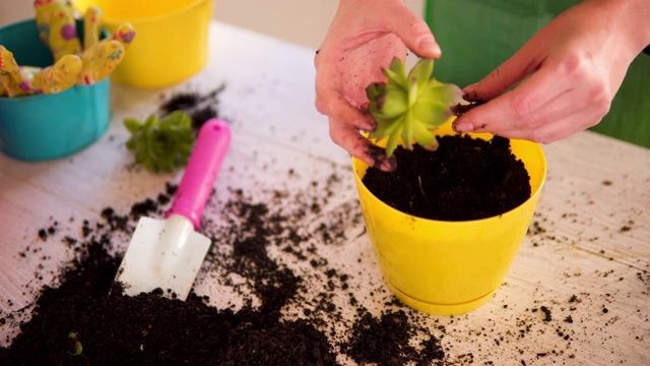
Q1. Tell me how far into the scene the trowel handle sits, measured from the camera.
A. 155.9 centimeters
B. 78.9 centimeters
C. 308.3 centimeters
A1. B. 78.9 centimeters

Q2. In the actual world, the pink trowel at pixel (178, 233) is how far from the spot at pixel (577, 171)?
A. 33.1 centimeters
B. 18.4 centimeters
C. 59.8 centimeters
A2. A. 33.1 centimeters

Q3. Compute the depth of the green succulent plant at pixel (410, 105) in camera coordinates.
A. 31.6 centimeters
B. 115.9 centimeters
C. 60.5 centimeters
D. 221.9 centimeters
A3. C. 60.5 centimeters

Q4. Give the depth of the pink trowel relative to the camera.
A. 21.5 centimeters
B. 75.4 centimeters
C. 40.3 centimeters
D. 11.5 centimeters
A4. B. 75.4 centimeters

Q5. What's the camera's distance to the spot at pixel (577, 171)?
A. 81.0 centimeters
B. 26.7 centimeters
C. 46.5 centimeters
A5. A. 81.0 centimeters

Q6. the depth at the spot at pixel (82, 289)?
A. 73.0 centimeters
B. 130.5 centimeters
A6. A. 73.0 centimeters

